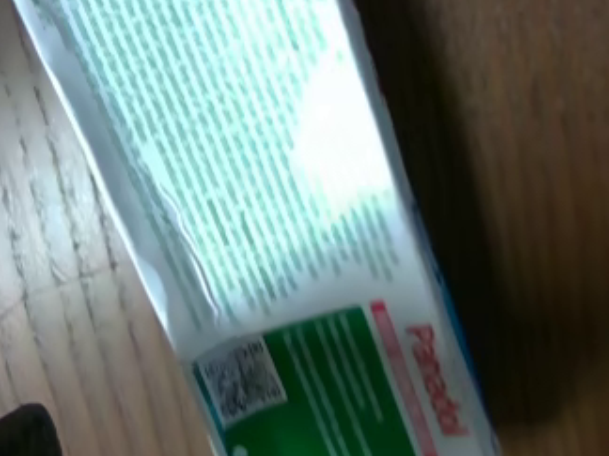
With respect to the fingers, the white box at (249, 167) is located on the left.
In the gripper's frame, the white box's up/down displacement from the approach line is 36 mm up.
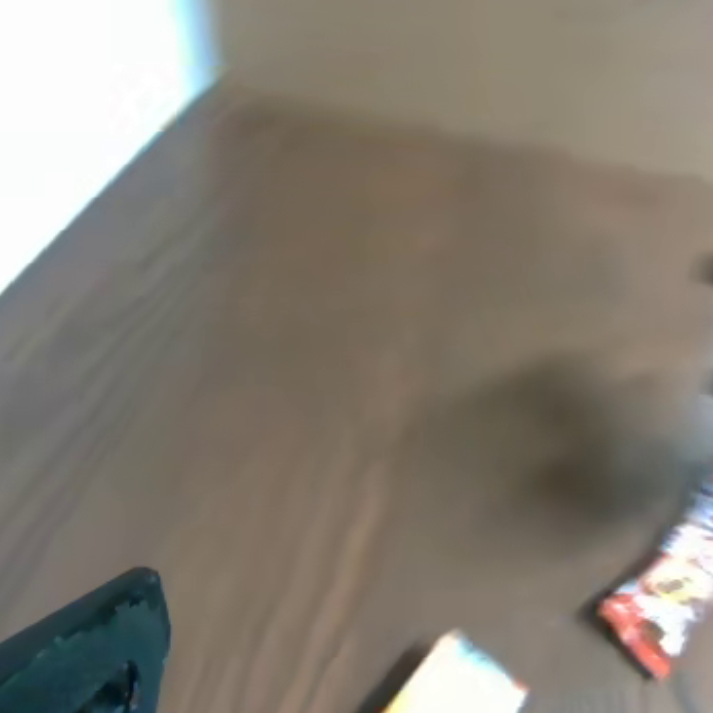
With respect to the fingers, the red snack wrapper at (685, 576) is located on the right.
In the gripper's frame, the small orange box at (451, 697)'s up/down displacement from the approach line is 234 mm down.
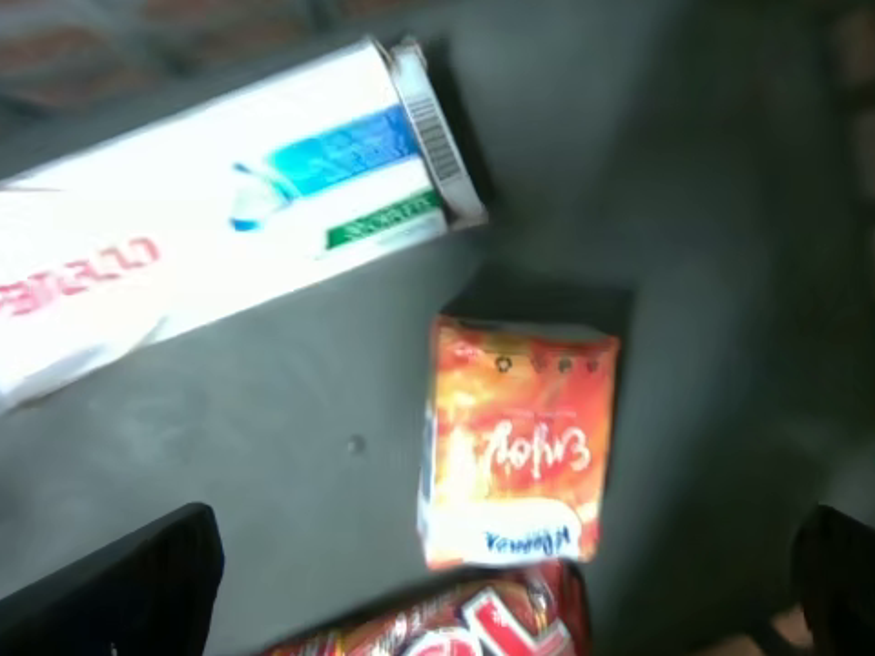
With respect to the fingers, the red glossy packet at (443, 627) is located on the left.
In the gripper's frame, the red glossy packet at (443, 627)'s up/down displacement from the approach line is 101 mm down.
